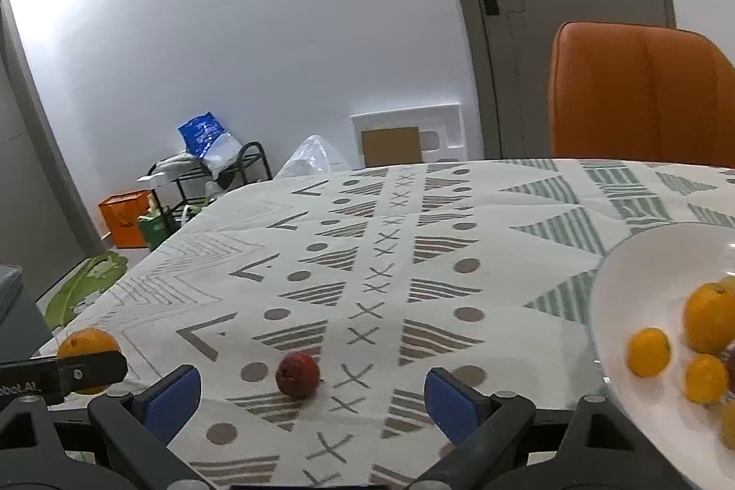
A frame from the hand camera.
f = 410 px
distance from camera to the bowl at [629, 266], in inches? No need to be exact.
It's about 7 in away.
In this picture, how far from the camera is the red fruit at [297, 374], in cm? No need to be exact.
It's 22 cm away.
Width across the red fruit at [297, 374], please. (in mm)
Close to 25 mm.
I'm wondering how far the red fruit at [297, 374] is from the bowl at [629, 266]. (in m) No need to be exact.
That's roughly 0.20 m.
